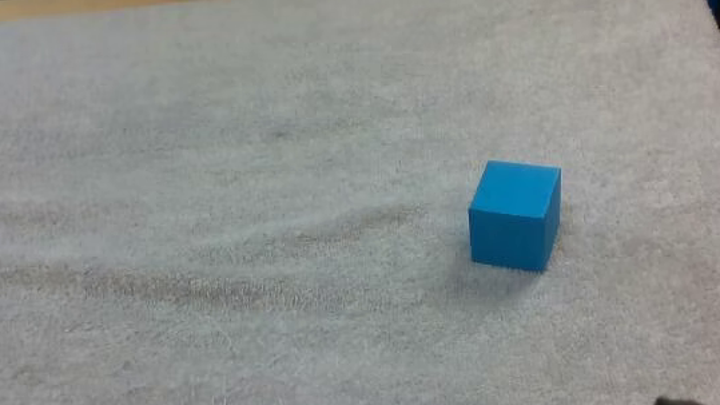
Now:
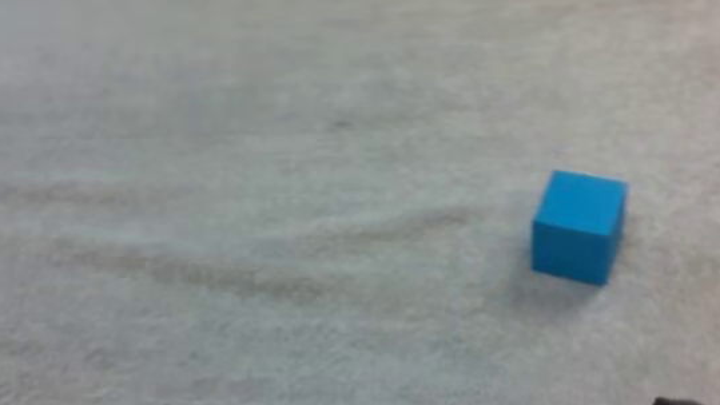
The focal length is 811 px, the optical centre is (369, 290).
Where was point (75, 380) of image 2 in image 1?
[3, 396]
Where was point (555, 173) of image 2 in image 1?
[490, 163]
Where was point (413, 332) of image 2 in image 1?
[354, 327]
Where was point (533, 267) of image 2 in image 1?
[473, 258]
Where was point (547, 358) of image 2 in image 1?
[489, 344]
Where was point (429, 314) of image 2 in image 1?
[370, 309]
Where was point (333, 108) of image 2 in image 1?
[269, 120]
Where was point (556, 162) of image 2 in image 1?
[492, 158]
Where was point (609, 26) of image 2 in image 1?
[539, 32]
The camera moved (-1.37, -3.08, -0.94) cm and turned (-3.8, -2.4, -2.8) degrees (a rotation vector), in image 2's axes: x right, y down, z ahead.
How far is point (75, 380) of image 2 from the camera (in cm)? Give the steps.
Same point in image 1: (3, 396)
Lens distortion: small
Corrected for the turn = (3, 396) rotated by (3.8, 2.4, 2.8) degrees = (42, 324)
Shift in y = 324 − 380 = -56 px
Pixels from centre = 324 − 290 = 34 px
Depth = (focal length × move down − pixels from centre × move ahead) ÷ shift = (811 × (-3.08) − 34 × (-0.94)) ÷ (-56) = (-2497.88 − (-31.96)) ÷ (-56) = -2465.92 ÷ (-56) = 44.0 cm
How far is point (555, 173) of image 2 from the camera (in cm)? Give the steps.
Same point in image 1: (490, 163)
Lens distortion: small
Corrected for the turn = (490, 163) rotated by (3.8, 2.4, 2.8) degrees = (534, 113)
Shift in y = 113 − 173 = -60 px
Pixels from centre = 113 − 290 = -177 px
Depth = (focal length × move down − pixels from centre × move ahead) ÷ shift = (811 × (-3.08) − (-177) × (-0.94)) ÷ (-60) = (-2497.88 − 166.38) ÷ (-60) = -2664.26 ÷ (-60) = 44.4 cm
